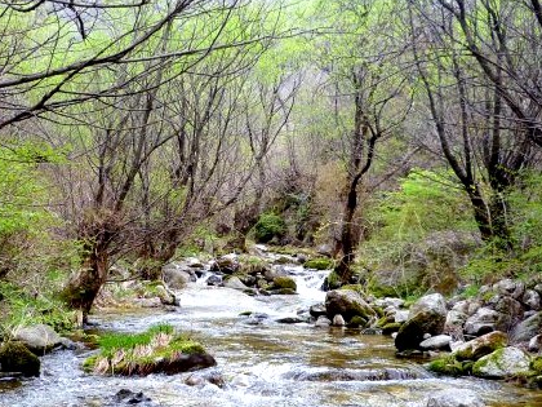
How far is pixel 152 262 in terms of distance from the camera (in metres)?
14.0

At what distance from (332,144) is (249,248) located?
6235mm

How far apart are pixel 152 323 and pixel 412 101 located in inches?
342

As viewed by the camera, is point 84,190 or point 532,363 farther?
point 84,190

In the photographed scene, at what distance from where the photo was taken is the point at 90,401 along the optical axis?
23.3ft

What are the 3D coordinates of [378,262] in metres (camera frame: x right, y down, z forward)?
(2.89, 1.59, 17.61)

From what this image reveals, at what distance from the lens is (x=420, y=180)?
1605cm

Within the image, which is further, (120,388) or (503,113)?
(503,113)

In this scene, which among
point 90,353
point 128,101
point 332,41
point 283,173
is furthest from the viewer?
point 283,173

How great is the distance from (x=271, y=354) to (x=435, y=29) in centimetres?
593

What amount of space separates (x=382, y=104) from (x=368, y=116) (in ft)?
2.15

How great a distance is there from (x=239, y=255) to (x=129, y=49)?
21.4m

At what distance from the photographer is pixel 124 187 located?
41.1 ft

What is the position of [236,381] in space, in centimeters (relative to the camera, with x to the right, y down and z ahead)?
(-43, 224, 821)

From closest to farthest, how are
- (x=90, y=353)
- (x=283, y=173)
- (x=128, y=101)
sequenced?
1. (x=90, y=353)
2. (x=128, y=101)
3. (x=283, y=173)

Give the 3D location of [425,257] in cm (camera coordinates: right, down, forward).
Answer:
(375, 132, 1601)

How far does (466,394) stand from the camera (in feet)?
22.4

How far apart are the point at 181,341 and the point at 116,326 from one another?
3.03 metres

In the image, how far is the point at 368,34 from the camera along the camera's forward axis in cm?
1398

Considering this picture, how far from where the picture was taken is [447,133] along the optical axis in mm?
14867

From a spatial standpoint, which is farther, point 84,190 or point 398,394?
point 84,190

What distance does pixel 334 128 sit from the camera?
70.3 feet

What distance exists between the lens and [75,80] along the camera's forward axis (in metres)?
12.4
